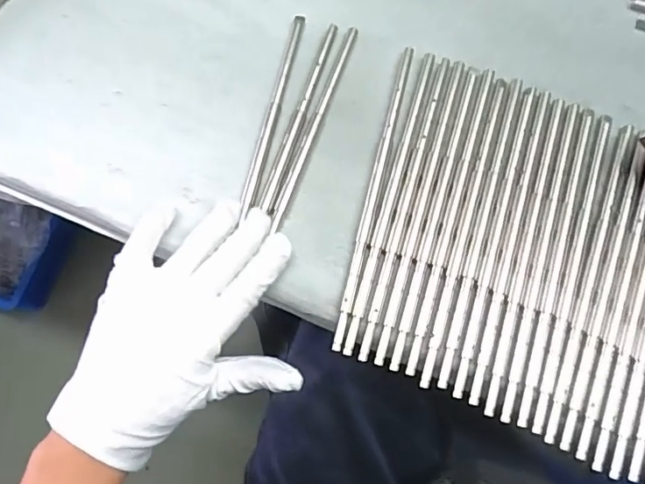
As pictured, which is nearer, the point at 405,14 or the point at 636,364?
the point at 636,364

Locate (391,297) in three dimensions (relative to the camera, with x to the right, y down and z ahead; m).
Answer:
(0.042, 0.034, 0.308)

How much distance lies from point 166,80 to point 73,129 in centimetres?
7.2

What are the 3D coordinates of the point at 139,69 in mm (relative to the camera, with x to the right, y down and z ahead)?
(-129, -121, 341)

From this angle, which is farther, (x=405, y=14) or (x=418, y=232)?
(x=405, y=14)

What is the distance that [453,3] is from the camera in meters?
0.360

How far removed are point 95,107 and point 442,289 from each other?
262mm

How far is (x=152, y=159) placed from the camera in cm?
32.6

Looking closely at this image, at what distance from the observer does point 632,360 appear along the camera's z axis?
0.994 ft

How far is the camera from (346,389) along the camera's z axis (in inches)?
14.07

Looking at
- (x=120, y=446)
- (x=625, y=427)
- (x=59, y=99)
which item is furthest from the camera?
(x=59, y=99)

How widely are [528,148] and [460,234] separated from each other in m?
0.078

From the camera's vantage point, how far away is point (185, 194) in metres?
0.320

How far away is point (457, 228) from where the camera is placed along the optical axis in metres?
0.319

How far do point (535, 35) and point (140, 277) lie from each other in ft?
1.035

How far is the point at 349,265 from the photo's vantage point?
1.033 ft

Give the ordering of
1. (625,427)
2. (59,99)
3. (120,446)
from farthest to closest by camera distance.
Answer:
(59,99)
(625,427)
(120,446)

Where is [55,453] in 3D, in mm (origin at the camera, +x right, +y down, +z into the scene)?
(-145, 115, 261)

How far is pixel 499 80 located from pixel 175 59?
0.745ft

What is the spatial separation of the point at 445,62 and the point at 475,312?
17.3 cm

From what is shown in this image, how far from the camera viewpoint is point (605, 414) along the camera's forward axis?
0.297 m

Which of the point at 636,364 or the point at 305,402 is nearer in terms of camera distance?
the point at 636,364

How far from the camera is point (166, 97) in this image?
0.338 meters
